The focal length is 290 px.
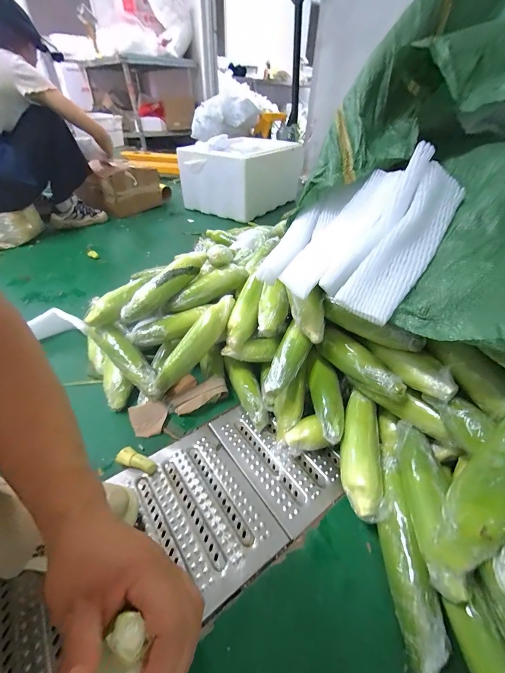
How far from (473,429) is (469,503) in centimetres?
9.3

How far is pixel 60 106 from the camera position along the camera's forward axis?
1106 mm

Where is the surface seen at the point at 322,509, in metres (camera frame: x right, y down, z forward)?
(0.110, 0.272, 0.452)

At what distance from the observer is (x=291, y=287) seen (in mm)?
427

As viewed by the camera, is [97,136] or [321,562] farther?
[97,136]

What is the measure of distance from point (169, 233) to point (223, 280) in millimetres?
961

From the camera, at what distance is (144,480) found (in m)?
0.49

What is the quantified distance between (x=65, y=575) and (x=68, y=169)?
5.182ft

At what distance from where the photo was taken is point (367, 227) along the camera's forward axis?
0.39m

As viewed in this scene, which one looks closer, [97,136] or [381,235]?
[381,235]

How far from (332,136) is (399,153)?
0.344 feet

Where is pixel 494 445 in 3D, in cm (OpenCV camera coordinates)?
(24.9, 11.2, 29.7)

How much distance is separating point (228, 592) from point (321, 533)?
150 millimetres

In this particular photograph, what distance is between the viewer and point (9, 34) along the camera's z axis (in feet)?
3.55

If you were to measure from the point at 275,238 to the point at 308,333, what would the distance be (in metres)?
0.37

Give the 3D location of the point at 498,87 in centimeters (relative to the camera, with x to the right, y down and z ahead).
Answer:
(31.0, -31.4, 36.4)

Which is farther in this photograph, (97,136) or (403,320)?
(97,136)

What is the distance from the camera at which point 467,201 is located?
371mm

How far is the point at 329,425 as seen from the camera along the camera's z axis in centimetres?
46.6

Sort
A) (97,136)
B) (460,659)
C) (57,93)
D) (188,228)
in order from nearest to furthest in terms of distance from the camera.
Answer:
1. (460,659)
2. (57,93)
3. (97,136)
4. (188,228)

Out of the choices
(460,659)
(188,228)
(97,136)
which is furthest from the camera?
(188,228)

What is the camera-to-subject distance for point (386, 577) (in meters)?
0.39

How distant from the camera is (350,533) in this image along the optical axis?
0.43 metres
